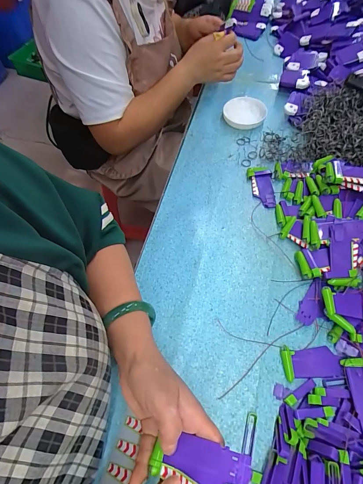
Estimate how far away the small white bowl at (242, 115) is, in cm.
62.9
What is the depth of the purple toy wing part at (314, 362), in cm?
37.6
